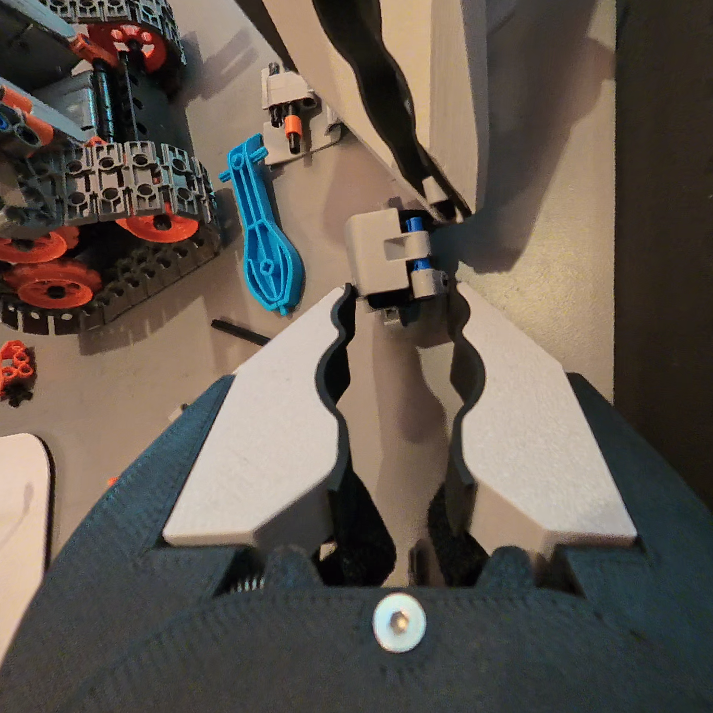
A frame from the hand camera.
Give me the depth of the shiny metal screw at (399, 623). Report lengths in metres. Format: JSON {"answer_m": 0.054}
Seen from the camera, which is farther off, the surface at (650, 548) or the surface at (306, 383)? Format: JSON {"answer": "surface at (306, 383)"}
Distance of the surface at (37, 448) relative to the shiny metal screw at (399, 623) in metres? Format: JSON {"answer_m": 0.282}
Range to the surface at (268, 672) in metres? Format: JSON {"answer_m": 0.049}
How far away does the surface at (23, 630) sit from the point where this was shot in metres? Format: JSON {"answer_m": 0.059}
